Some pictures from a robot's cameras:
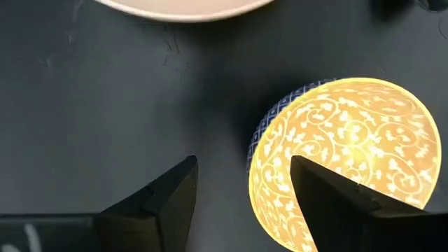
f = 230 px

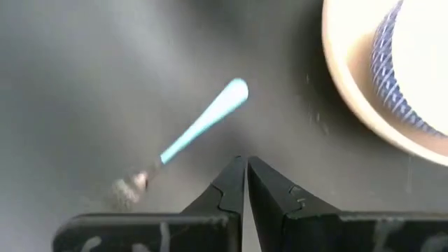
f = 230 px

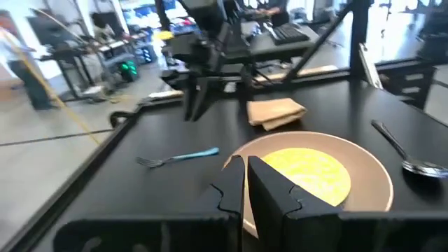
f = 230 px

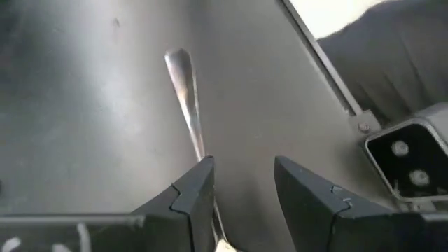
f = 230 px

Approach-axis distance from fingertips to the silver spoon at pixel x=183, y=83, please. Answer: About 6.1cm
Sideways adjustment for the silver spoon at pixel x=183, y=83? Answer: Left by 3.9cm
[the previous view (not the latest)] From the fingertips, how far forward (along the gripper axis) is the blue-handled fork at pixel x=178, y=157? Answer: About 33.7cm
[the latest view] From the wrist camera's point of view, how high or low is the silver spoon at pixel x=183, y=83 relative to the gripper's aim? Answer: Up by 3.1cm
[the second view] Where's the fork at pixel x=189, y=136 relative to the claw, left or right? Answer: Left
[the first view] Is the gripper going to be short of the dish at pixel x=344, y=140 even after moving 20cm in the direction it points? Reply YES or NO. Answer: NO
